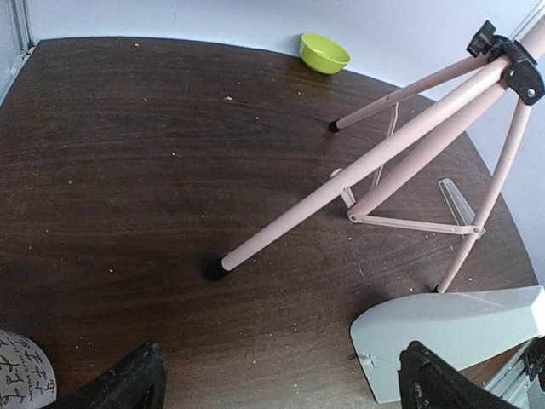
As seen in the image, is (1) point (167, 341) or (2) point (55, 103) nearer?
(1) point (167, 341)

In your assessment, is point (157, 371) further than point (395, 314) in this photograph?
No

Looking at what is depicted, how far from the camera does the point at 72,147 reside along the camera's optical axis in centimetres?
28.0

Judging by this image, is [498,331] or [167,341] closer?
[498,331]

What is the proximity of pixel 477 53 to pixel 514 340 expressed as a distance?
21.4cm

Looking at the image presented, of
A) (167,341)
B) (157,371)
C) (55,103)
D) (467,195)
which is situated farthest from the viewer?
(467,195)

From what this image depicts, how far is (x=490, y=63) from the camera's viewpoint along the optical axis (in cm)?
14.4

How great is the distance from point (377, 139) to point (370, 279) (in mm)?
280

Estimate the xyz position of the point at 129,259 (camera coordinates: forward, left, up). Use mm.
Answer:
(253, 147, -45)

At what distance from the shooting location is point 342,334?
0.970 feet

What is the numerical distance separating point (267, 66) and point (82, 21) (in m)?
0.382

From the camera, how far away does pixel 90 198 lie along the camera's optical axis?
10.39 inches

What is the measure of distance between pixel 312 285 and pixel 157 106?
0.313 metres

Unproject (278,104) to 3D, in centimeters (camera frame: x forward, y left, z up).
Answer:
(44.6, 0.2, 17.7)

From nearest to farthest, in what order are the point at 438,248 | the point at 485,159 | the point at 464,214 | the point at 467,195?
1. the point at 438,248
2. the point at 464,214
3. the point at 467,195
4. the point at 485,159

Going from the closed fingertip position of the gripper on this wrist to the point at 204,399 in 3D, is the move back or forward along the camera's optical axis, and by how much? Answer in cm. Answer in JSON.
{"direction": "forward", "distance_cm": 12.3}

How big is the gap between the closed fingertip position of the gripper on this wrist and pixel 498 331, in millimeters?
181

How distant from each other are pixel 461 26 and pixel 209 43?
0.644 metres

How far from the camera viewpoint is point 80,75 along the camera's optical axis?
333 millimetres

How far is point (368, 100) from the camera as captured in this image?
1.865 feet

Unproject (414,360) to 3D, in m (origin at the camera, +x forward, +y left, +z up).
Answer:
(0.083, -0.046, -0.051)

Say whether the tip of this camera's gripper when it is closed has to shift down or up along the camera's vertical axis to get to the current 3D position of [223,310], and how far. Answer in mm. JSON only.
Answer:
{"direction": "down", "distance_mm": 42}

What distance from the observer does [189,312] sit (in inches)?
9.91

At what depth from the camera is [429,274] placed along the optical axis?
0.389 m

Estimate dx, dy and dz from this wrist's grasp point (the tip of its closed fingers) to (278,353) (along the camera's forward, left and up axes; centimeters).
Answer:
(16.9, 0.2, -8.6)

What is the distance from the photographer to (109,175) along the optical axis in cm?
28.4

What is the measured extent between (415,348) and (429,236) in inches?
15.64
